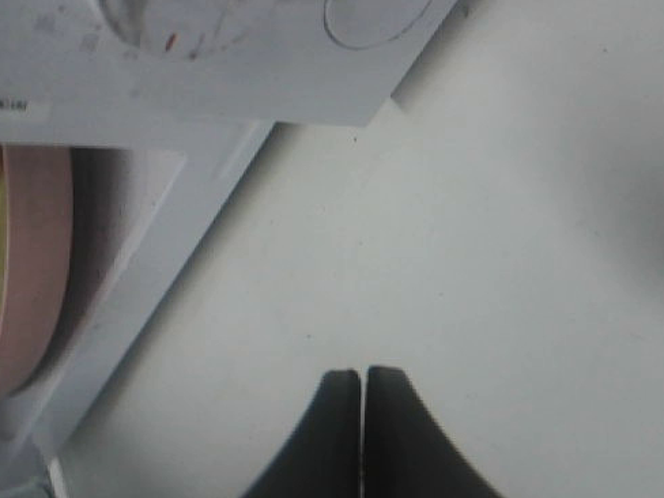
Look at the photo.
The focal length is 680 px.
Checking the spot at pixel (275,157) against the spot at pixel (131,87), the farther from the camera turns out to be the spot at pixel (275,157).
The estimated depth of the spot at pixel (272,362) from the camera is 28.5 centimetres.
Between the spot at pixel (244,406) and the spot at pixel (404,236), the greater distance from the camera belongs to the spot at pixel (244,406).
